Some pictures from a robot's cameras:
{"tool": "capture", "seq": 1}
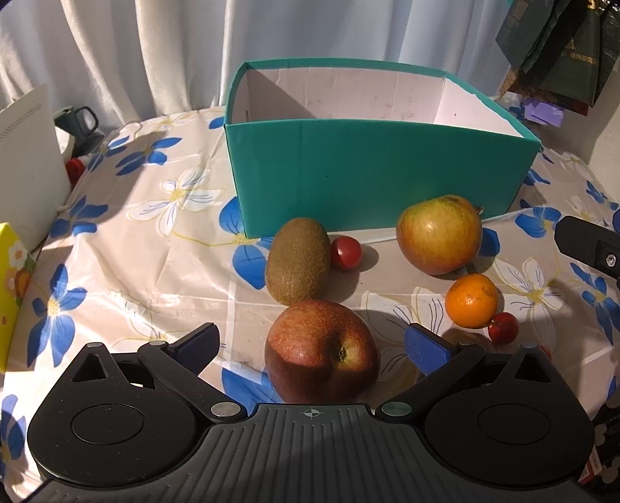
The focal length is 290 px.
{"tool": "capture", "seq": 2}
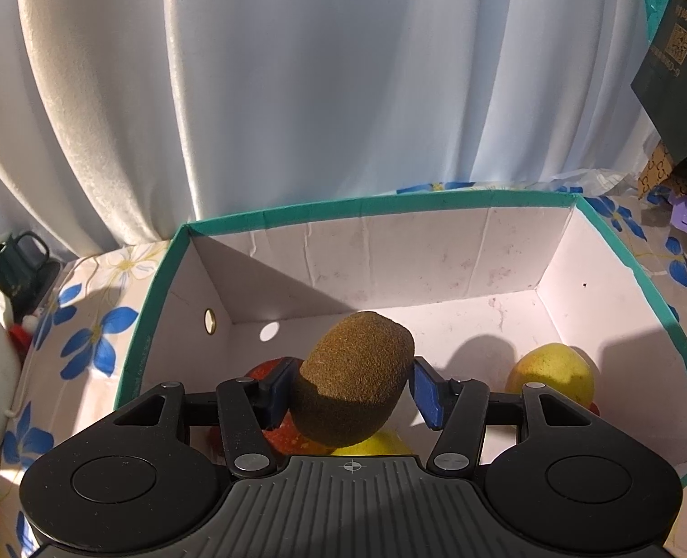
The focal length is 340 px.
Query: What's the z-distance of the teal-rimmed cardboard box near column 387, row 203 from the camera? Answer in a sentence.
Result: It's about 20.6 centimetres away.
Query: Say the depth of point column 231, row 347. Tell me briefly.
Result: 26.1 centimetres, roughly.
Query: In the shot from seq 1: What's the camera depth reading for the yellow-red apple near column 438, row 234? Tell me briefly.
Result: 18.8 centimetres, roughly.
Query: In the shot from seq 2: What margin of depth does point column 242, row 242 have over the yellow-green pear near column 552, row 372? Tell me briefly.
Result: Looks like 4.9 centimetres.
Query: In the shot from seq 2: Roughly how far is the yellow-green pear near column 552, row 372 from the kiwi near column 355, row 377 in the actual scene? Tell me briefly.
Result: About 12.8 centimetres.
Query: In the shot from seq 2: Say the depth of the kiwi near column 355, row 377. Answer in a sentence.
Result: It's roughly 12.3 centimetres from the lens.
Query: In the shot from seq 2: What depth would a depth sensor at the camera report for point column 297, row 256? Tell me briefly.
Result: 23.0 centimetres or so.
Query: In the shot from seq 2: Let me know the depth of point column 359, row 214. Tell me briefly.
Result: Approximately 21.0 centimetres.
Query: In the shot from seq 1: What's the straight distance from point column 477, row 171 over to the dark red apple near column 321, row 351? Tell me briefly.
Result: ~20.3 centimetres
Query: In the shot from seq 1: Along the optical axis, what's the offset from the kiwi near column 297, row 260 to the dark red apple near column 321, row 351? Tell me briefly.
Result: Approximately -5.8 centimetres.
